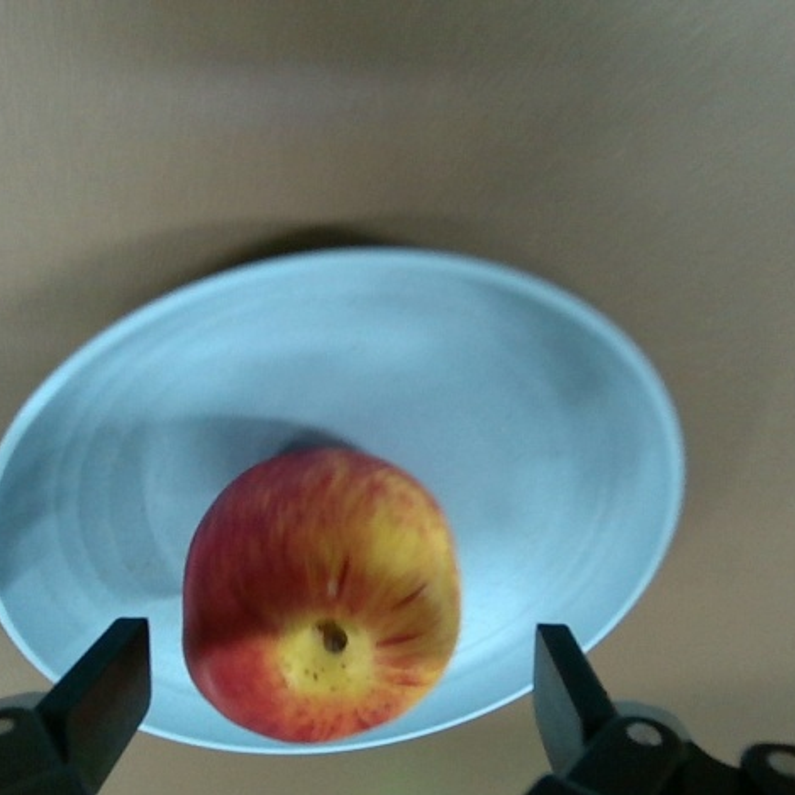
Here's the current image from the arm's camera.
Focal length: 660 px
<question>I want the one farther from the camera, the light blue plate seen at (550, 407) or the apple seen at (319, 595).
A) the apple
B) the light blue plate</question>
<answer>B</answer>
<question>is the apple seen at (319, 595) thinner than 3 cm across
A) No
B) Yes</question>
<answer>A</answer>
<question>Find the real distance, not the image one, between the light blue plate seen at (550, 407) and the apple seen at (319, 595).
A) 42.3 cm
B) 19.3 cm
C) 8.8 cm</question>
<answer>C</answer>
